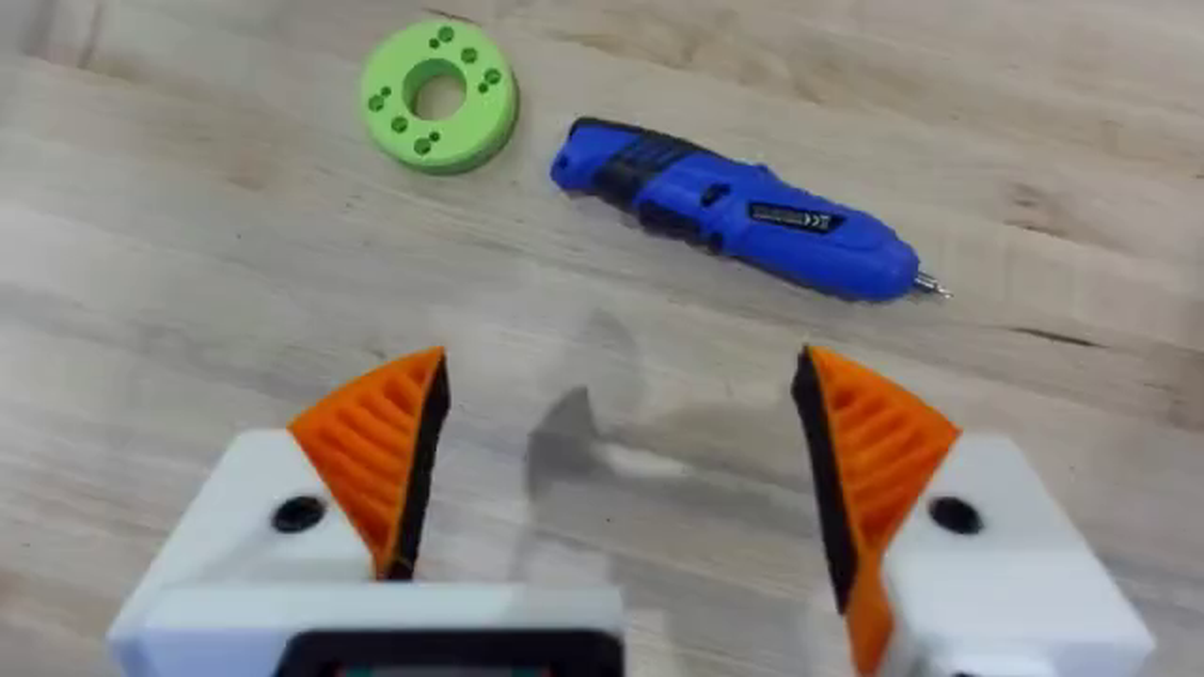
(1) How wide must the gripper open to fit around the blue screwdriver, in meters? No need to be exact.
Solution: About 0.05 m, judging by the image.
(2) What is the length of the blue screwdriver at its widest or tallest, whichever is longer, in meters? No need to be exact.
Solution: It's about 0.23 m long.
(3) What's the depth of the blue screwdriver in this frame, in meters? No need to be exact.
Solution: Its depth is about 0.36 m.
